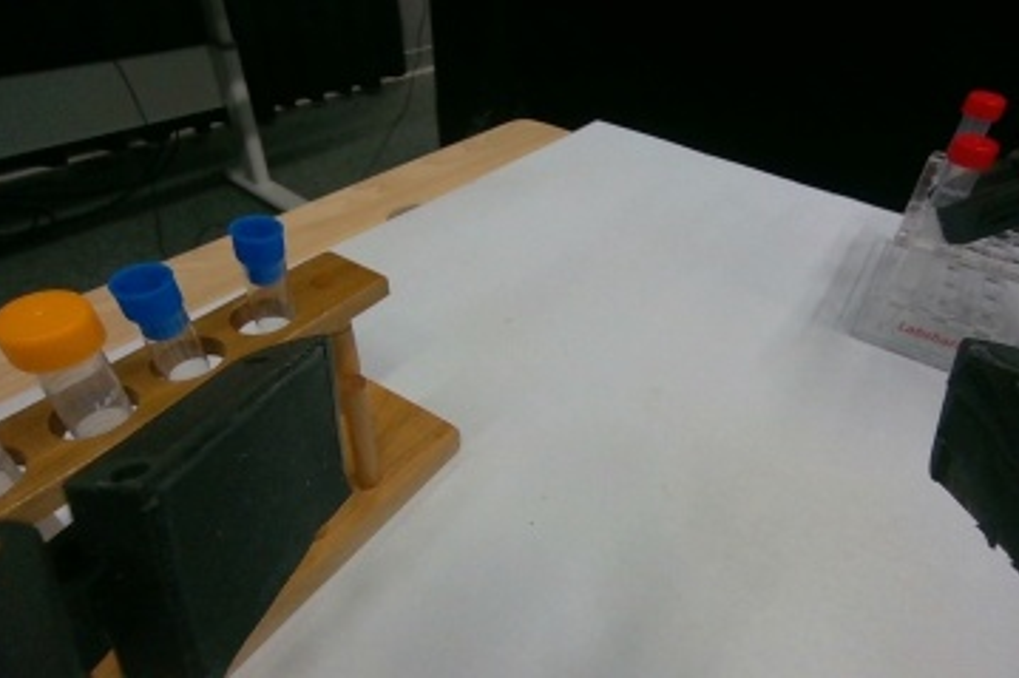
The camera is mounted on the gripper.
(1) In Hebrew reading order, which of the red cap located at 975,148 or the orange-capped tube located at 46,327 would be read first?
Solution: the red cap
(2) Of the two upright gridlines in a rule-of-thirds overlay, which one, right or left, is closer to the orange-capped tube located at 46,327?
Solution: left
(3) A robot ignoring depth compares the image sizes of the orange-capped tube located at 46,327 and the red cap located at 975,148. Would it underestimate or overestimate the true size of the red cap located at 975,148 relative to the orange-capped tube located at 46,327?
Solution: underestimate
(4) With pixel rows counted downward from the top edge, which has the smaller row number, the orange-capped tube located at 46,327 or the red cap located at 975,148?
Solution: the red cap
